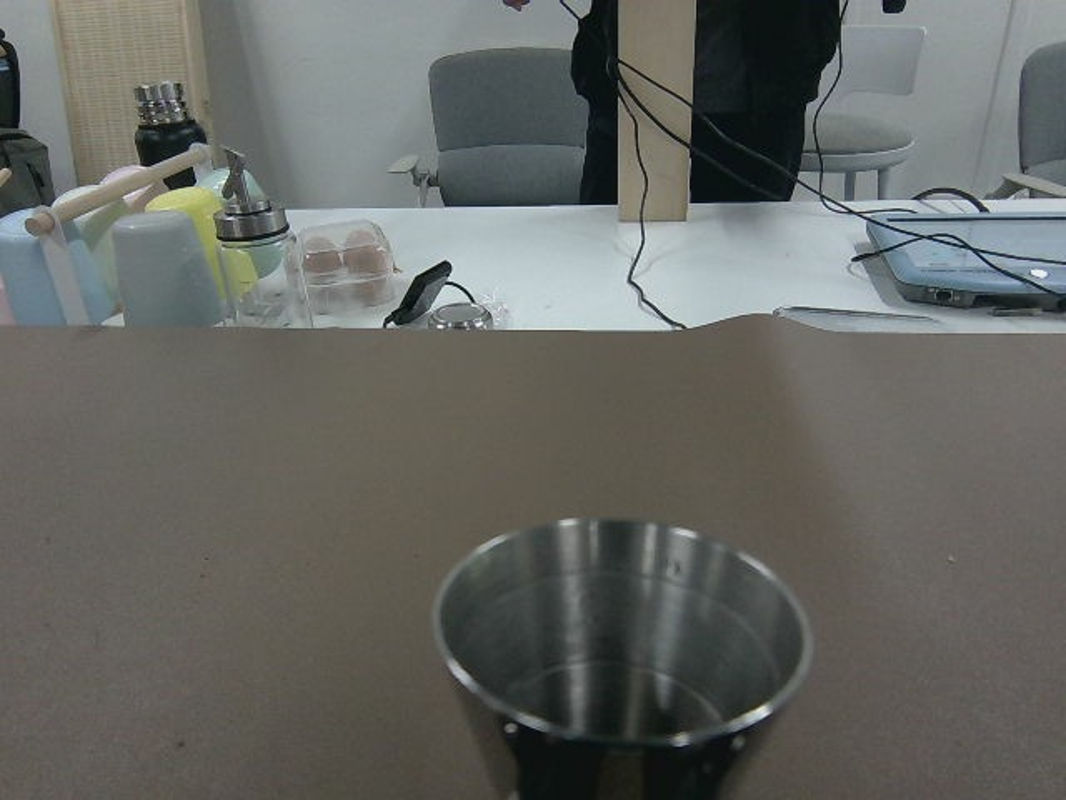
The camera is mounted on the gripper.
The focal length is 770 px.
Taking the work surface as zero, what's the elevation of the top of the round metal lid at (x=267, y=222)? Its top is 5.9 centimeters up.
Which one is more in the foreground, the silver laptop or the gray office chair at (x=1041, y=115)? Closer: the silver laptop
